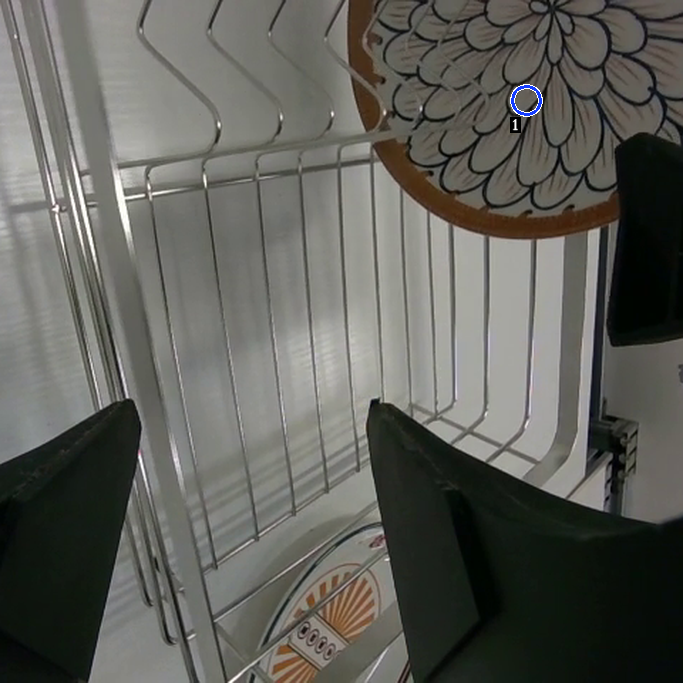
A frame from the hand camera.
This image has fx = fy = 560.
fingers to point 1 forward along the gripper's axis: 170 mm
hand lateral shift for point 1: 126 mm right
